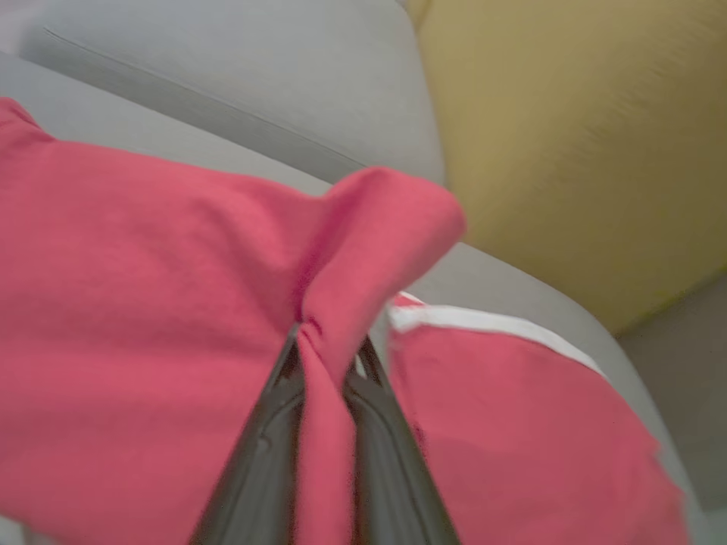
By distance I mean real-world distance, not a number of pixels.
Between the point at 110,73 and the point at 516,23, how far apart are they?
0.546 m

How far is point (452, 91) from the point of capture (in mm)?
701

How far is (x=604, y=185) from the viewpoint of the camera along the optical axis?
16.29 inches

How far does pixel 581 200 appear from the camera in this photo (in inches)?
16.82

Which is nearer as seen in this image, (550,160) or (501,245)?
(550,160)

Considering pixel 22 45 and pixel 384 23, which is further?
pixel 384 23

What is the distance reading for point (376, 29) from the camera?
33.33 inches

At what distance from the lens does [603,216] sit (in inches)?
17.17

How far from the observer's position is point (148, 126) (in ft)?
0.906

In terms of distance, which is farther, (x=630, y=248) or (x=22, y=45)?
(x=630, y=248)

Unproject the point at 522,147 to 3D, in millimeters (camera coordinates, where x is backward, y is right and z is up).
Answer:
(-453, 178, 141)

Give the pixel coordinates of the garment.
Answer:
[101, 318]

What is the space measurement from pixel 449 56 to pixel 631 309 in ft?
1.927

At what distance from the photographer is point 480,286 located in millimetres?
359

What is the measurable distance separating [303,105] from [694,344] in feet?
1.869

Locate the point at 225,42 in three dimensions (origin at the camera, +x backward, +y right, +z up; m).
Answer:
(-0.459, -0.169, 0.281)

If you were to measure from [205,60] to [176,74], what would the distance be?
43 mm

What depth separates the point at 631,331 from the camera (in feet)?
1.849
